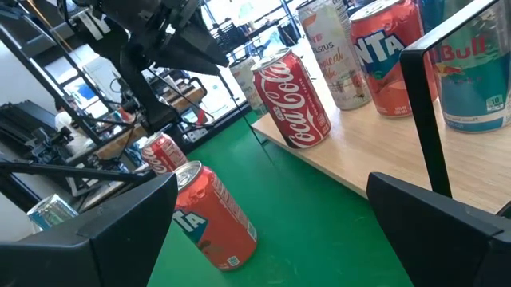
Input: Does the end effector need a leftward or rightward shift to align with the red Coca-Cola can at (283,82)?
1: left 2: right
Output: 2: right
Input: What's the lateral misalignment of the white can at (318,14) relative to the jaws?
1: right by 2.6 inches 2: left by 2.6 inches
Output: 1: right by 2.6 inches
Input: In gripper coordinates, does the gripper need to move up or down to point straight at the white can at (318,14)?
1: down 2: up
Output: 2: up
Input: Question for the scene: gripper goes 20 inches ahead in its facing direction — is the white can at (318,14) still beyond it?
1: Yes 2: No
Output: 2: No
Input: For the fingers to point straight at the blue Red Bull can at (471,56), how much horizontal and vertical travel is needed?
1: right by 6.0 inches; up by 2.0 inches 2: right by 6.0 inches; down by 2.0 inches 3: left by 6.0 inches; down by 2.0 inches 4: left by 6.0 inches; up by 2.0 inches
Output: 1: right by 6.0 inches; up by 2.0 inches
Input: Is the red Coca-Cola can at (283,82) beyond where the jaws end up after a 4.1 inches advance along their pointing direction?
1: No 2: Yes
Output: 2: Yes
